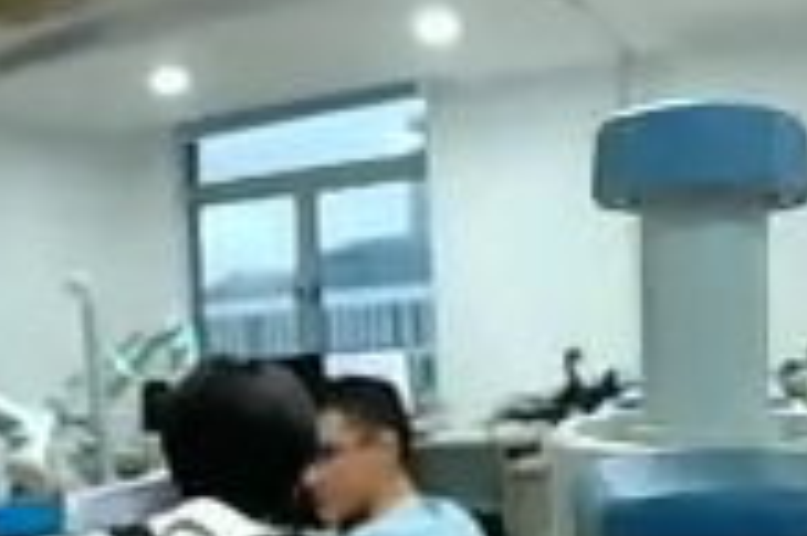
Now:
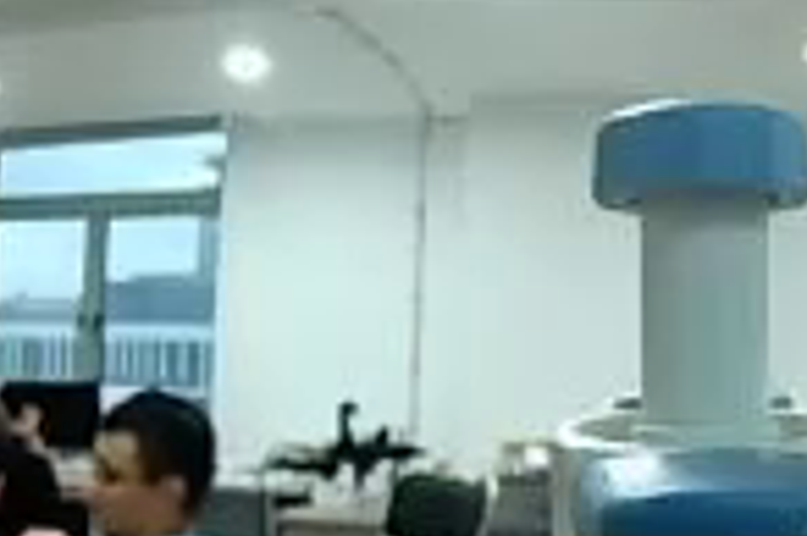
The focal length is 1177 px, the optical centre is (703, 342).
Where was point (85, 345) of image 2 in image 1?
[306, 316]
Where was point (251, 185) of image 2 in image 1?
[455, 144]
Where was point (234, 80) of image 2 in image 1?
[427, 44]
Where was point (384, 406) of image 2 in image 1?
[609, 347]
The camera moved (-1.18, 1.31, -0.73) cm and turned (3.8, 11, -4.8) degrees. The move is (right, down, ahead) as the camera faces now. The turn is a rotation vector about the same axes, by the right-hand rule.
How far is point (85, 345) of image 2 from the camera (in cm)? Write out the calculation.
In image 1: (306, 316)
Lens distortion: too large to triangulate
Depth by eye ≈ 528.6 cm
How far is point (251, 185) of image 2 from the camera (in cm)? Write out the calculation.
In image 1: (455, 144)
Lens distortion: too large to triangulate
Depth by eye ≈ 533.8 cm
